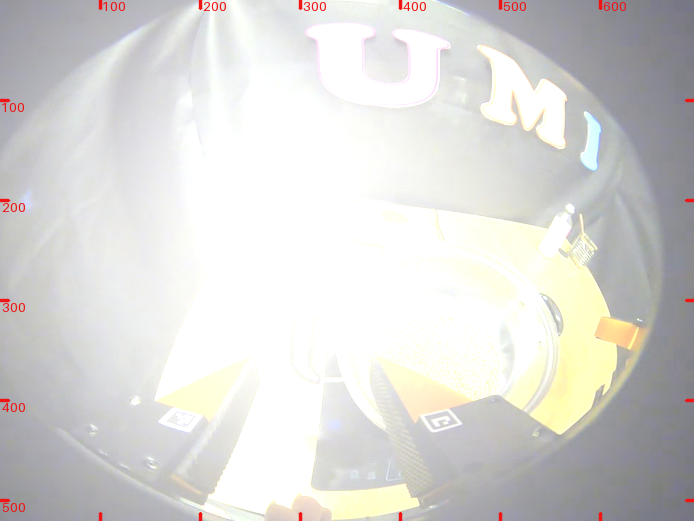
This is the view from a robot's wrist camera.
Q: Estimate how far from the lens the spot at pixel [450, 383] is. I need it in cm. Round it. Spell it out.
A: twenty-two centimetres
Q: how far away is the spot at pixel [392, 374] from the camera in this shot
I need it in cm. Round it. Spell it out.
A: twelve centimetres
